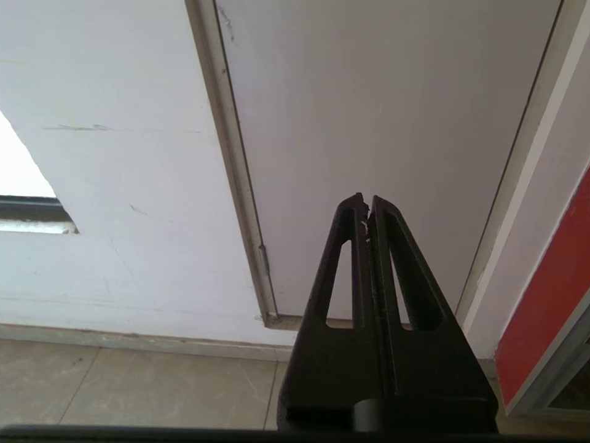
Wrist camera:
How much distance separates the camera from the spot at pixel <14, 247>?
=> I'd estimate 107.9 cm.
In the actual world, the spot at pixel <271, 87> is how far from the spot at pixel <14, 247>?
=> My estimate is 82.1 cm.
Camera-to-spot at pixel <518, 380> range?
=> I'd say 88.0 cm.
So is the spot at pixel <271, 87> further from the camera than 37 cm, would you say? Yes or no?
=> Yes
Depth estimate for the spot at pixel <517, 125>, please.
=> About 66.7 cm from the camera.
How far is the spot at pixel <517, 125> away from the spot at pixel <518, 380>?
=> approx 59.0 cm
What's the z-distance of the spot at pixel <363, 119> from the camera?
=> The spot at pixel <363, 119> sits about 71.0 cm away.
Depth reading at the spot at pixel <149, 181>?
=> Its depth is about 85.1 cm.
